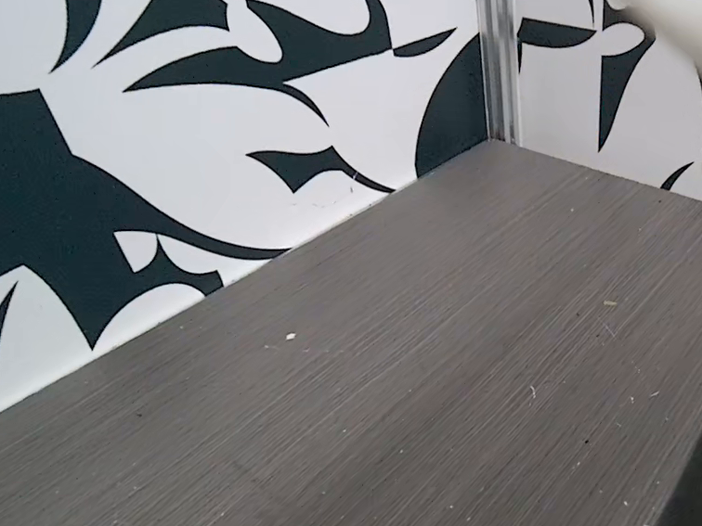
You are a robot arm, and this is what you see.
1. If you measured straight from pixel (142, 128) to pixel (56, 376) with a ruler, what would you get?
The direct distance between pixel (142, 128) and pixel (56, 376) works out to 0.201 m.
2. In this picture, how far from the camera is pixel (17, 426)?
The camera sees pixel (17, 426) at a depth of 0.530 m.
3. Give the depth of pixel (56, 376) relative to the camera.
As far as I can tell, pixel (56, 376) is 0.599 m from the camera.
